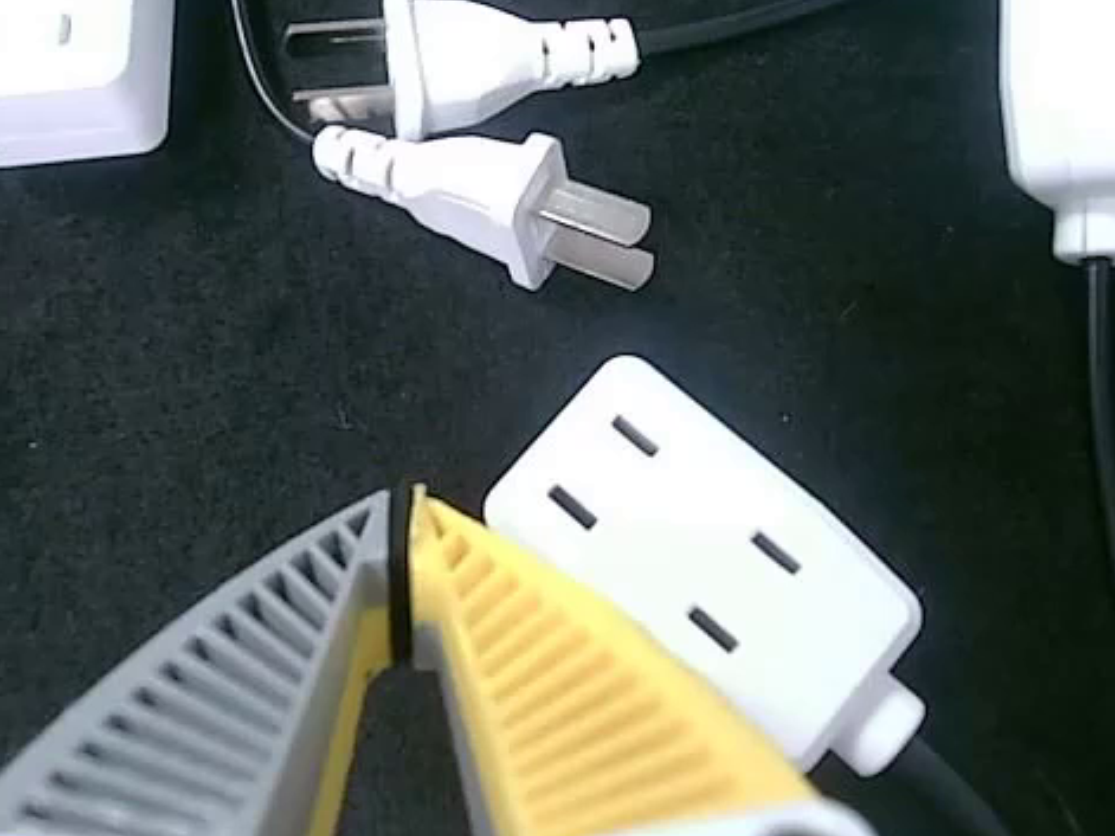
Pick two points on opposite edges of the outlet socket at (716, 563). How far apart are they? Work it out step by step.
Physical span ≈ 5.6 cm
Edges: (548, 426), (915, 725)
Span in pixels = √((915 − 548)² + (725 − 426)²) = 473 px
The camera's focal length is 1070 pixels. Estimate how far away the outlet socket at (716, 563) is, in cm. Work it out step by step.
Depth = focal length × physical span / span in pixels = 1070 × 5.6 / 473 = 12.7 cm
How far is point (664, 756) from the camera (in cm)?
8.8
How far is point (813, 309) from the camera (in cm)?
15.8
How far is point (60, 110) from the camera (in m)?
0.155
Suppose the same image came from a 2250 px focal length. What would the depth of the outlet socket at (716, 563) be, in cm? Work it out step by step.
Depth = focal length × physical span / span in pixels = 2250 × 5.6 / 473 = 26.6 cm
